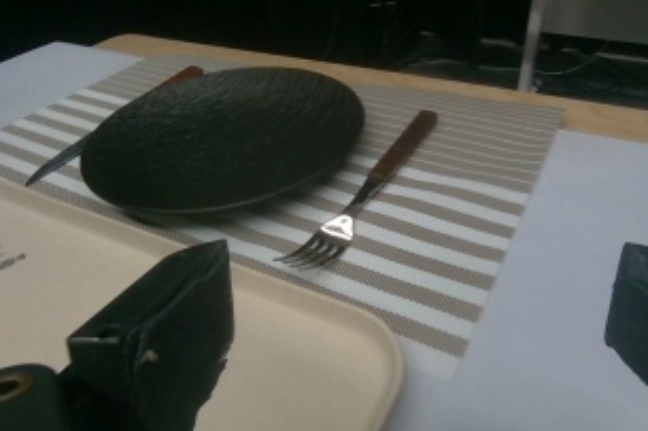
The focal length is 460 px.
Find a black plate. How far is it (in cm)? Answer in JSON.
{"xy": [222, 141], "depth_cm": 36.3}
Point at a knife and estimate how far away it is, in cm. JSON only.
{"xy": [62, 160], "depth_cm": 36.5}
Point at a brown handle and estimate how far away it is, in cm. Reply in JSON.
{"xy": [421, 124], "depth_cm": 36.2}
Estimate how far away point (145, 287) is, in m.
0.07
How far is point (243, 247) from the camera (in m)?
0.28
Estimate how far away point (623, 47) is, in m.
1.85
